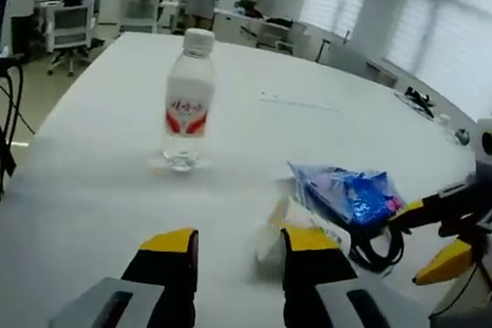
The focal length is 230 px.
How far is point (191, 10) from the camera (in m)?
2.447
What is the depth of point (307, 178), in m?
0.318
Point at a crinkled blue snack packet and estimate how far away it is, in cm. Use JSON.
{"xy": [360, 199], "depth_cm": 27.3}
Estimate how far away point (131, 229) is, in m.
0.209
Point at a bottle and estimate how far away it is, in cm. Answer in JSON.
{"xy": [191, 85], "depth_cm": 22.9}
